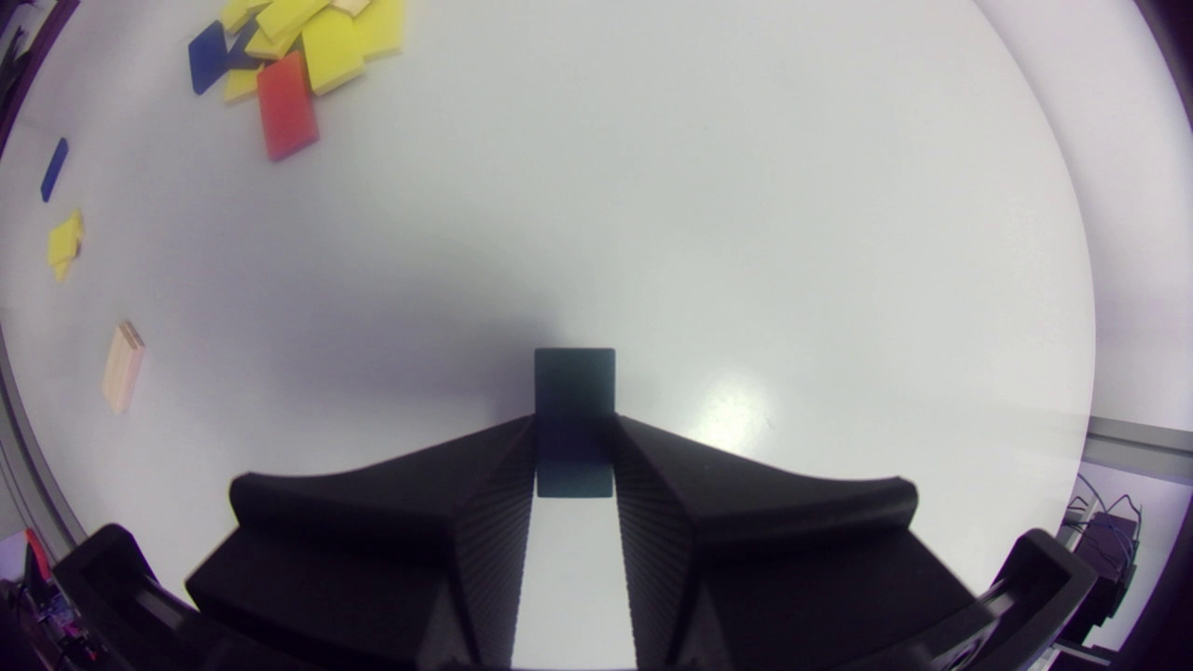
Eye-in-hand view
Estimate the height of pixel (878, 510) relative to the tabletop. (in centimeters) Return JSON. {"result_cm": 10.1}
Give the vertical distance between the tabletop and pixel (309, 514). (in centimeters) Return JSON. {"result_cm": 9.2}
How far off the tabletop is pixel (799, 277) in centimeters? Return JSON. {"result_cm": 0.0}
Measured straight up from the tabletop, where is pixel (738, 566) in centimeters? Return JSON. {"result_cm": 9.9}
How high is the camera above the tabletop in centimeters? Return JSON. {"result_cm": 14.0}
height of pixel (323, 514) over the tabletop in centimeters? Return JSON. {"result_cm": 9.3}
